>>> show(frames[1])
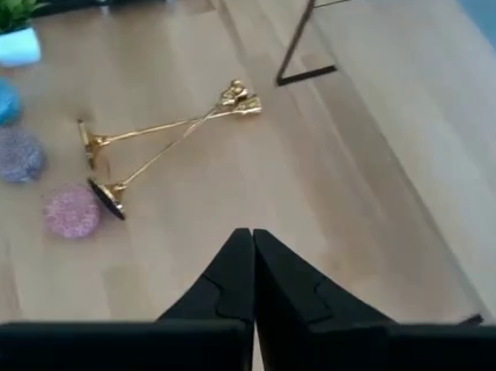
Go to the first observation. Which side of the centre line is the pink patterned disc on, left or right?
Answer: left
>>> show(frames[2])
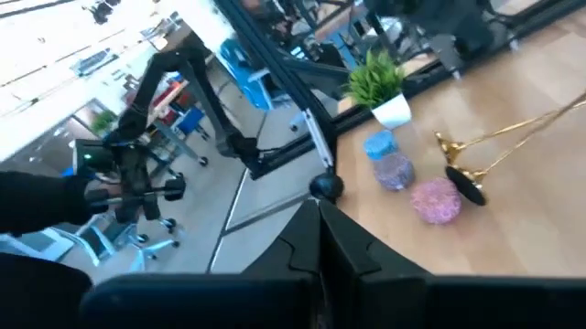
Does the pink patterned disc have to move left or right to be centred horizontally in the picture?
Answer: left
